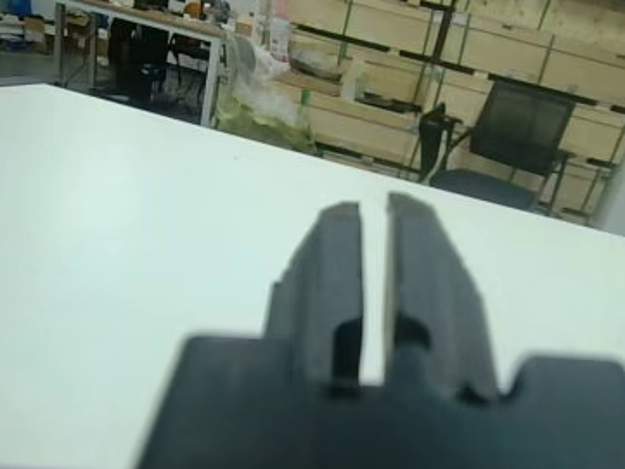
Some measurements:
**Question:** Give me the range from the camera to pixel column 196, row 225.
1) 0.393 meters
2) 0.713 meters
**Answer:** 1)

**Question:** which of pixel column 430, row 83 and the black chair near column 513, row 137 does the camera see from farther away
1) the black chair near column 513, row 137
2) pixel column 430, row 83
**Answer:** 2)

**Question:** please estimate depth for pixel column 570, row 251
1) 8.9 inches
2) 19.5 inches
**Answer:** 2)

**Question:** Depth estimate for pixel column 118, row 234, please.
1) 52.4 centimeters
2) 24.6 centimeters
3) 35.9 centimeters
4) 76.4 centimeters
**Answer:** 3)

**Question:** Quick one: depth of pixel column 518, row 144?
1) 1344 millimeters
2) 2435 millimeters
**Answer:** 2)

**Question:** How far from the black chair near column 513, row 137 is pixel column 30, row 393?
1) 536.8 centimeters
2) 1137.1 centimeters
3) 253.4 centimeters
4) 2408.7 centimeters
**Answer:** 3)

